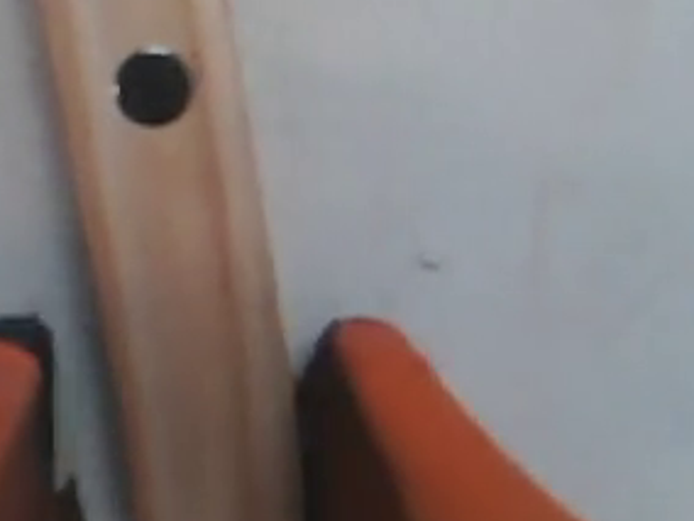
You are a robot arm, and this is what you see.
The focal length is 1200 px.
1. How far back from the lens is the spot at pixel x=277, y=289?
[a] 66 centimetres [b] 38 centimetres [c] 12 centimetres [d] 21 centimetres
[c]
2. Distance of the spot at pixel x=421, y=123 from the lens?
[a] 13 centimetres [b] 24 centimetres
[a]
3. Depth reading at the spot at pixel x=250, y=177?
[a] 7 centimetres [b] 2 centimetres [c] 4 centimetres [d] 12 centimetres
[d]
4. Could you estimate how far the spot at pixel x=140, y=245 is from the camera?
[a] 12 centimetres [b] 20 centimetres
[a]
